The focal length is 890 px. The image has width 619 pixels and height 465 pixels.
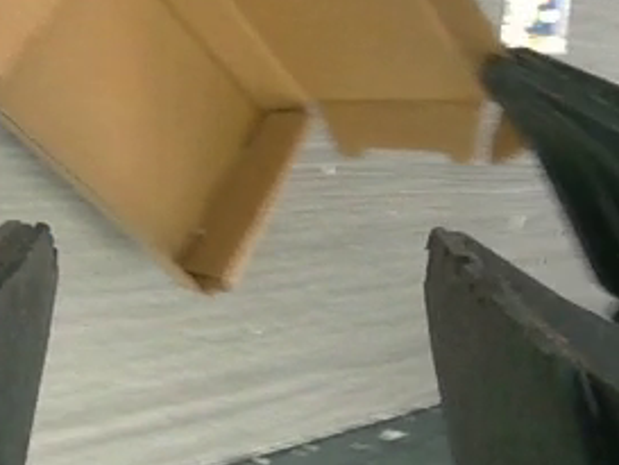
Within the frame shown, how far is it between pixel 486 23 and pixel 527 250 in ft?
0.983

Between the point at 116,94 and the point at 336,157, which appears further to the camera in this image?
the point at 336,157

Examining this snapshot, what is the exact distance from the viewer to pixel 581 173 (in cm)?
25.4

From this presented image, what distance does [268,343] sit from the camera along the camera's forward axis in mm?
398

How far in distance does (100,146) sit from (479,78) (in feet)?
0.431

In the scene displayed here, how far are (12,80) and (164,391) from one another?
0.146 m

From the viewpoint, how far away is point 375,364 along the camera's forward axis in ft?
1.486

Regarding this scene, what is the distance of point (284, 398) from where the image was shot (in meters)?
0.412

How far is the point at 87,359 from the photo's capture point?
334 mm

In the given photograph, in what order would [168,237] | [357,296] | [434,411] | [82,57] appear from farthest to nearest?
[434,411], [357,296], [168,237], [82,57]

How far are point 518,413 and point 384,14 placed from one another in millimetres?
184

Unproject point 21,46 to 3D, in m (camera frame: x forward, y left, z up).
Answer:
(0.251, 0.084, 0.054)

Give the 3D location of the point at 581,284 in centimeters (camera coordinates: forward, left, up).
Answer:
(58.0, -17.1, -3.2)

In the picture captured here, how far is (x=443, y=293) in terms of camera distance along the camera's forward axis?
0.448 ft

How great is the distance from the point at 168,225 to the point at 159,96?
0.049 meters

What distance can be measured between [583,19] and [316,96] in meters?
0.255

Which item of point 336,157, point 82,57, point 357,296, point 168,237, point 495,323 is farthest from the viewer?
point 357,296

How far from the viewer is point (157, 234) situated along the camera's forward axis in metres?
0.329

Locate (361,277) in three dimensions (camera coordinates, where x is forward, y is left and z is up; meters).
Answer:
(0.432, -0.024, -0.021)

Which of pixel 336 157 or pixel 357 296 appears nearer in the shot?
pixel 336 157

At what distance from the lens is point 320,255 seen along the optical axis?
1.339 ft

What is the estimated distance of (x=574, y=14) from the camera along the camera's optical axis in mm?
510

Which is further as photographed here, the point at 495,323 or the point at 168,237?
the point at 168,237
